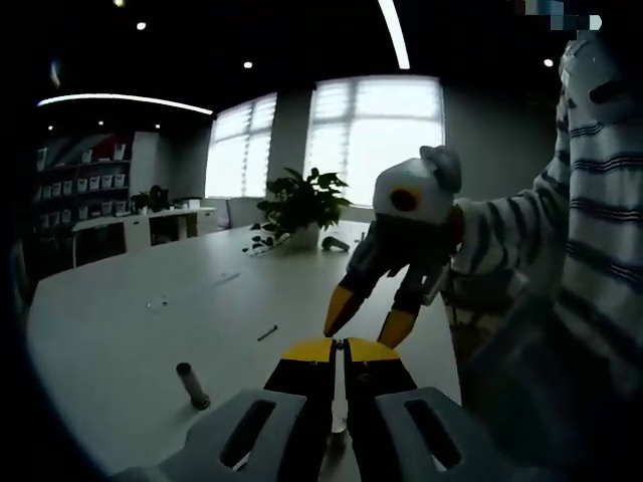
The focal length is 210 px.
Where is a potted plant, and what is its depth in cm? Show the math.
Pixel: (302, 206)
Edges: (259, 208), (342, 208)
Span in pixels = 342 - 259 = 83 px
Actual span ~ 38.6 cm
Distance = focal length * actual span / span in pixels = 210 * 38.6 / 83 = 97.7 cm
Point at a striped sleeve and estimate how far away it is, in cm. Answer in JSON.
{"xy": [507, 230], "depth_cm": 22.5}
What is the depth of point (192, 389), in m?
0.154
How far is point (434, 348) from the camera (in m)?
0.321
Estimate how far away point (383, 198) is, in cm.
18.8
